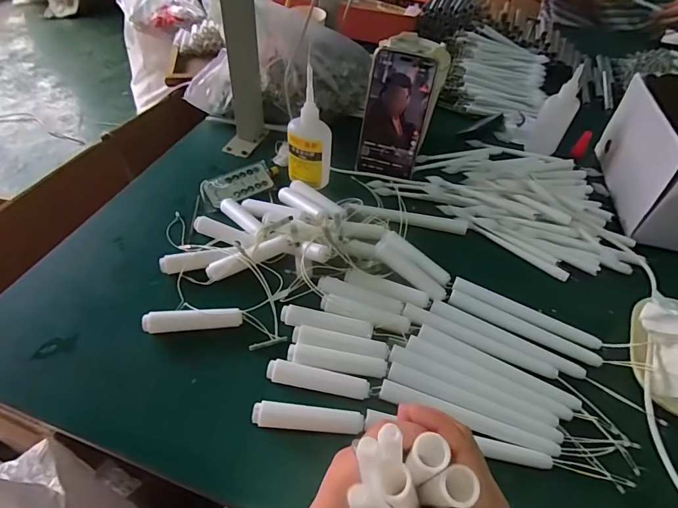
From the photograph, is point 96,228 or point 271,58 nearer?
point 96,228

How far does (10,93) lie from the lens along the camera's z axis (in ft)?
6.858

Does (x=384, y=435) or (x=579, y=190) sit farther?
(x=579, y=190)

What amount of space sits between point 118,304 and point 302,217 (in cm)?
21.1

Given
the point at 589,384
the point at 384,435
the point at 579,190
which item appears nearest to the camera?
the point at 384,435

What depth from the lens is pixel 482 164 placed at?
597 millimetres

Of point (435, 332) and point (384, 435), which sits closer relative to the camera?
point (384, 435)

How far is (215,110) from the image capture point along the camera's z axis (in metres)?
0.637

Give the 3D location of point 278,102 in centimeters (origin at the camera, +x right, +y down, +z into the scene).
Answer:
(-8.9, -22.2, 60.8)

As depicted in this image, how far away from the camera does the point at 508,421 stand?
36.2 cm

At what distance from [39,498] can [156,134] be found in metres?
0.873

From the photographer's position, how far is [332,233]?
447mm

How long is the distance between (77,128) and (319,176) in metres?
2.011

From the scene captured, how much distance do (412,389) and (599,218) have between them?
35.3 cm

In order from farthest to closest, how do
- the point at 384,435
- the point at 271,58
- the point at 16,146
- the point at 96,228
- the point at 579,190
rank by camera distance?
1. the point at 16,146
2. the point at 271,58
3. the point at 579,190
4. the point at 96,228
5. the point at 384,435

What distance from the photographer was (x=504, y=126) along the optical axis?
67.3 centimetres

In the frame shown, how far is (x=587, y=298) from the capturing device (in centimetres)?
46.3

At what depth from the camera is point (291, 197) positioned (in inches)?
20.67

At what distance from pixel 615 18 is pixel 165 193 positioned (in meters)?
1.224

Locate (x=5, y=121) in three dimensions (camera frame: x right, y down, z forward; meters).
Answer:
(-1.585, -0.629, 1.978)

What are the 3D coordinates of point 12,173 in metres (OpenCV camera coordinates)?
(-1.359, -0.335, 1.733)

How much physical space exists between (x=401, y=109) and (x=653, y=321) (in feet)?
1.167

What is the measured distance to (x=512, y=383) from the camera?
38.5cm
